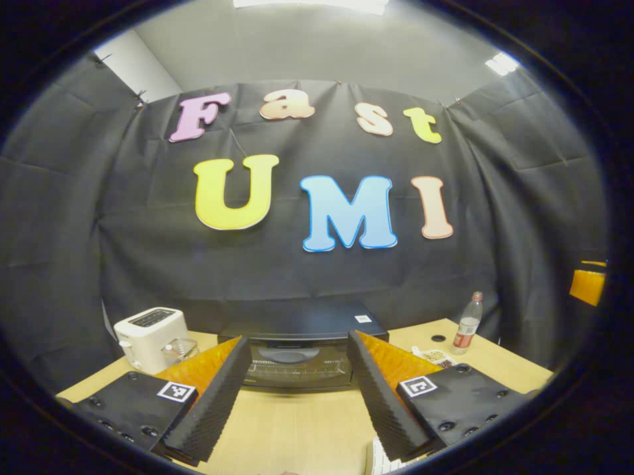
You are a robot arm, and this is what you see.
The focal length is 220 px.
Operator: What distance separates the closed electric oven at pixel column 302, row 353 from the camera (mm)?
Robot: 356 mm from the camera.
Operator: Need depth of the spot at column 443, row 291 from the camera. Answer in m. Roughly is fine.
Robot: 0.81 m or so.
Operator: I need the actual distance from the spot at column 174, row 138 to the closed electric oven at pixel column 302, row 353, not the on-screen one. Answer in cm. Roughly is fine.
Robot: Around 114 cm.
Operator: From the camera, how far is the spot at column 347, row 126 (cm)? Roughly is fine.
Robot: I'd say 88 cm.
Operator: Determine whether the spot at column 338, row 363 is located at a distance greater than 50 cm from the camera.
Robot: No
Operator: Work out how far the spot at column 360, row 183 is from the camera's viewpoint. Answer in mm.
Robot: Around 848 mm.
